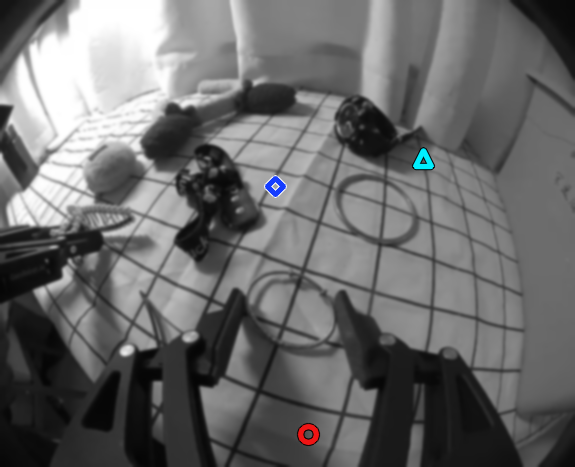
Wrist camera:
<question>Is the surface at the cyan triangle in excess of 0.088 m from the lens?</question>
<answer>yes</answer>
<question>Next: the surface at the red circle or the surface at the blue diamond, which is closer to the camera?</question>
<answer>the surface at the red circle</answer>
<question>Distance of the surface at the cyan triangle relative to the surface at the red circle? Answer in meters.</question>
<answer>~0.280 m</answer>
